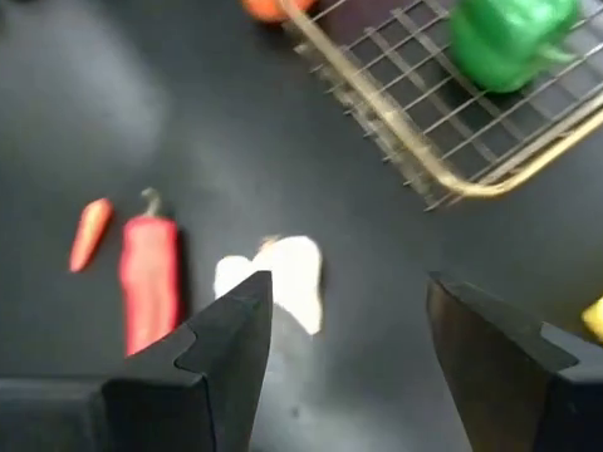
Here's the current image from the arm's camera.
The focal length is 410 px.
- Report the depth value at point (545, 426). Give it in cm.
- 6.0 cm
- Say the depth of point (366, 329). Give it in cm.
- 27.9 cm
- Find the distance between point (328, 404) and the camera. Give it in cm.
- 27.0 cm
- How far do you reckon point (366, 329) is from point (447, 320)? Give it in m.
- 0.195 m
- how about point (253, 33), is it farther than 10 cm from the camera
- yes
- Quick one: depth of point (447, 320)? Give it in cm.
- 9.1 cm
